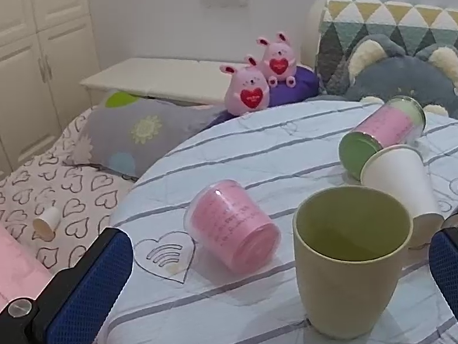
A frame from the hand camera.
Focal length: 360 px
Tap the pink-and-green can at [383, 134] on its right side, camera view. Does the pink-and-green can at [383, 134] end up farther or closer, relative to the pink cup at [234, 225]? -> closer
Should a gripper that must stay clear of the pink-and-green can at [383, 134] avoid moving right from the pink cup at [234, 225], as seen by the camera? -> yes
